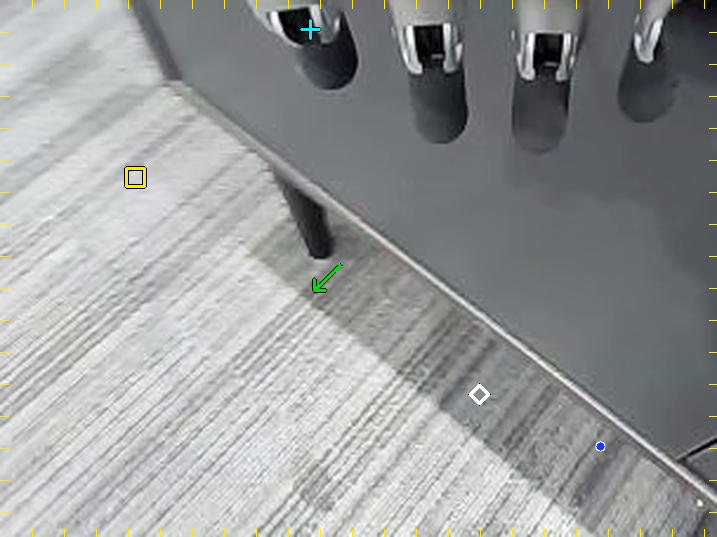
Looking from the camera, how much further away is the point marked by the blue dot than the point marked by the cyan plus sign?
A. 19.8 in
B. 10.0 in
A. 19.8 in
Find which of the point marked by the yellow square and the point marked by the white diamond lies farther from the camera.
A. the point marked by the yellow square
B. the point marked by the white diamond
A. the point marked by the yellow square
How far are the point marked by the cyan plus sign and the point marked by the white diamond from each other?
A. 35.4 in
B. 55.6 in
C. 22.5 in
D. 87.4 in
C. 22.5 in
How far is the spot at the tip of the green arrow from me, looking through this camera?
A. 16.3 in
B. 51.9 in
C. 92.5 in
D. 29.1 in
D. 29.1 in
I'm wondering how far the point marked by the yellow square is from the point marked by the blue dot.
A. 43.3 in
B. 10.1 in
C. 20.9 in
C. 20.9 in
